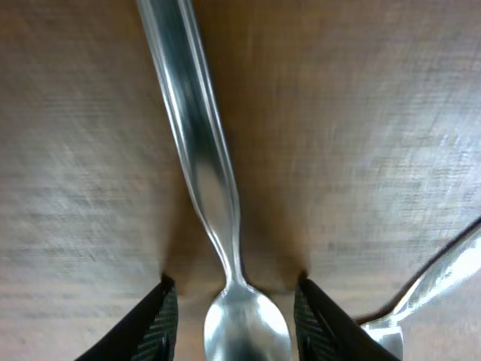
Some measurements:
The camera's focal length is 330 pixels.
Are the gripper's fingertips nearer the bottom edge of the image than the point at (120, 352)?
No.

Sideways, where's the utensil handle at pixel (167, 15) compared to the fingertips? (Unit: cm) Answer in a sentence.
My estimate is 1.0 cm left.

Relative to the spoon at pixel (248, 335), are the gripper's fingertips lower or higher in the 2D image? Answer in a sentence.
The gripper's fingertips are higher in the 2D image.

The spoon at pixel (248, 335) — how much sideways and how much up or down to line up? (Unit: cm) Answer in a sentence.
I'd say 0.4 cm right and 1.5 cm down.

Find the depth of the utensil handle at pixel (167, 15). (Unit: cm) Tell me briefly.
4.9 cm.

